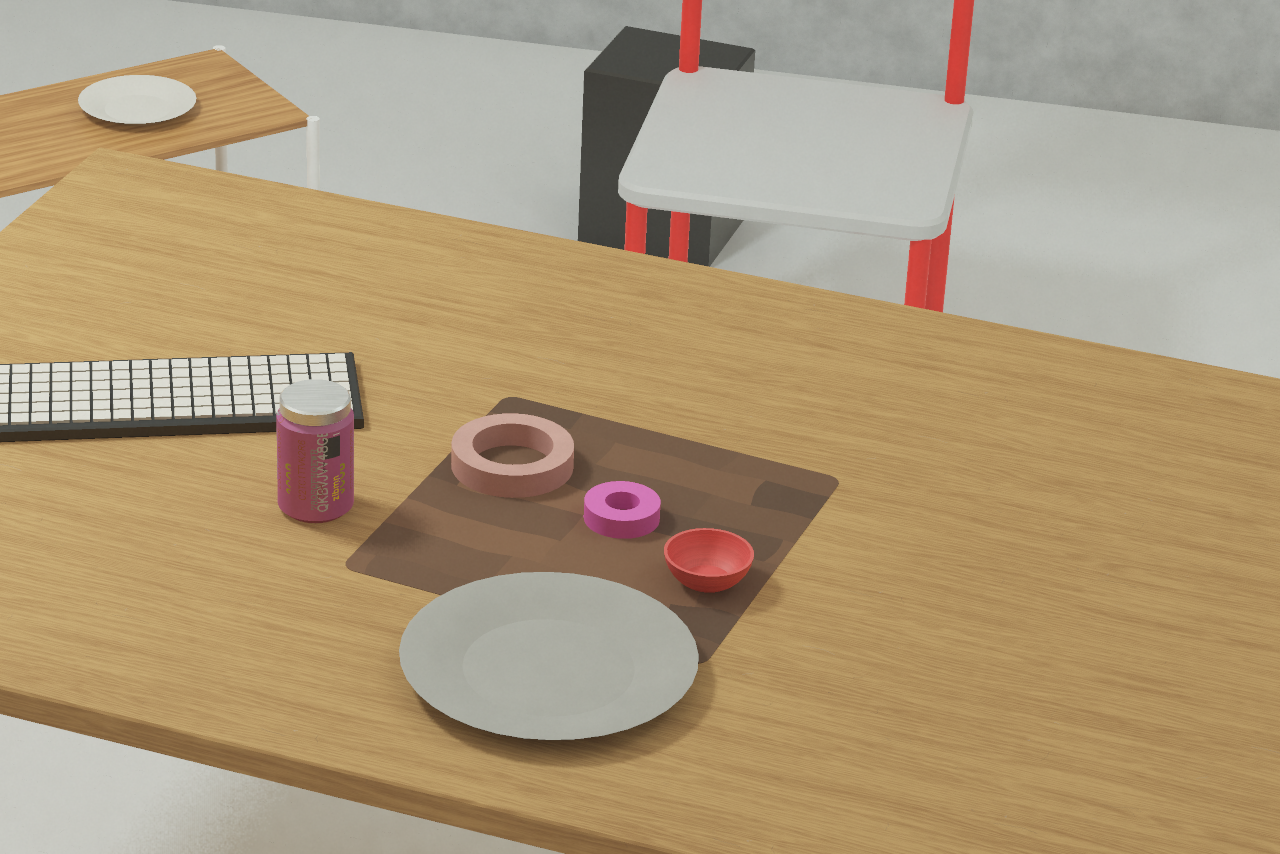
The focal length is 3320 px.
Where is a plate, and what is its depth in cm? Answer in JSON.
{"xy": [548, 655], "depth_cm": 283.5}
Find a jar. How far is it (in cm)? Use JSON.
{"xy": [315, 451], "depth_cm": 296.7}
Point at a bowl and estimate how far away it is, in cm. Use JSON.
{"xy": [708, 558], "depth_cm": 297.3}
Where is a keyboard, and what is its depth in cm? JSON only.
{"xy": [159, 395], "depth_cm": 316.7}
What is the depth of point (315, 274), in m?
3.43
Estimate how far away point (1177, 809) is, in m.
2.69
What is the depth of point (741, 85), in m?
4.68
